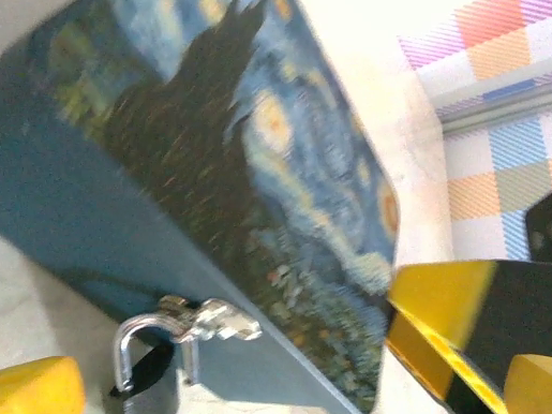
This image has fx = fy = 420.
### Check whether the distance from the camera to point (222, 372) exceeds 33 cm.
Nope

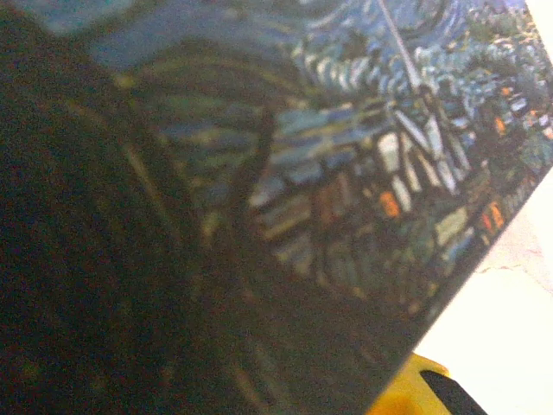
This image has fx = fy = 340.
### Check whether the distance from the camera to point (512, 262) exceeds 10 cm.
Yep

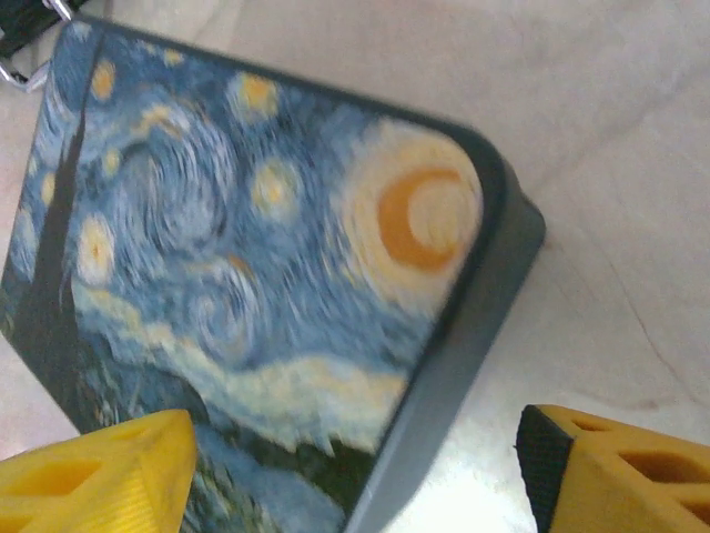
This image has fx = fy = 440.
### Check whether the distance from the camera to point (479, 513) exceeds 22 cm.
Nope

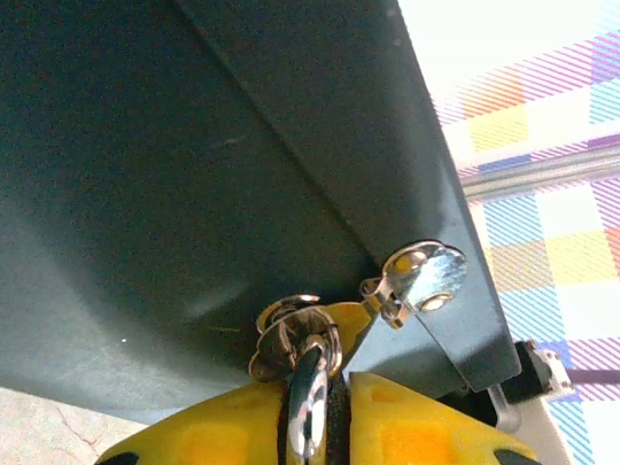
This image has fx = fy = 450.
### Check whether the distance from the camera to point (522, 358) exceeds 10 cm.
Yep

